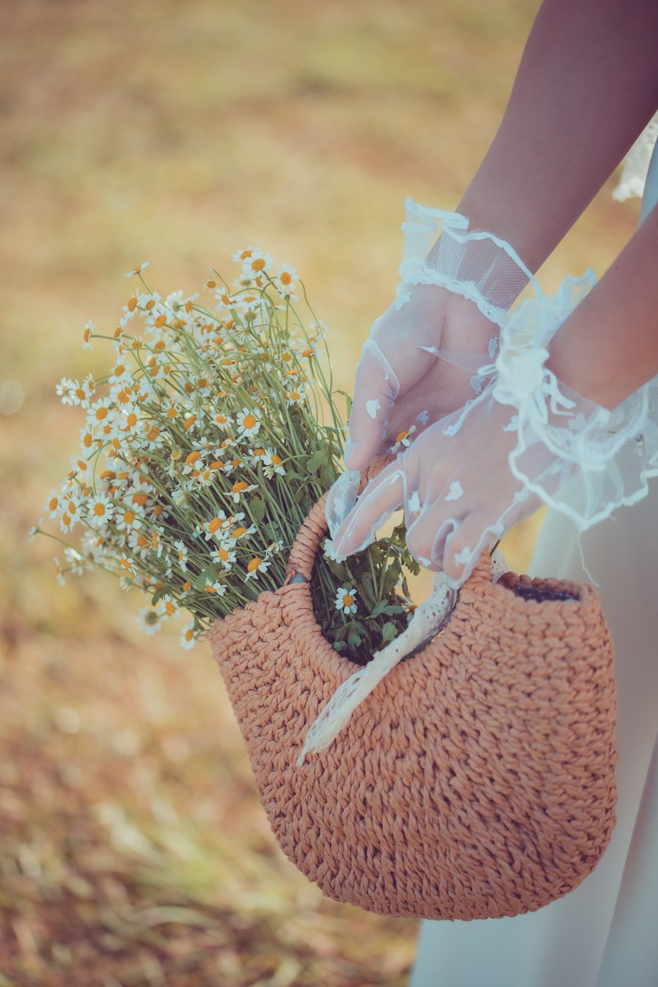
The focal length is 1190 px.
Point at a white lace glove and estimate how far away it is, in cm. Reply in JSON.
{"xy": [431, 333], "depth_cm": 85.5}
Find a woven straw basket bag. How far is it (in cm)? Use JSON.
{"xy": [435, 746], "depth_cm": 77.2}
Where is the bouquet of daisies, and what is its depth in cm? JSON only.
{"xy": [217, 461], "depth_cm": 84.4}
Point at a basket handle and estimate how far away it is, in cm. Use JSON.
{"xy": [321, 527], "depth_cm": 83.7}
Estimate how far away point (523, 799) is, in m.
0.75
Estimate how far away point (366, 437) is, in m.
0.82
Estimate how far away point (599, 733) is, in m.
0.74
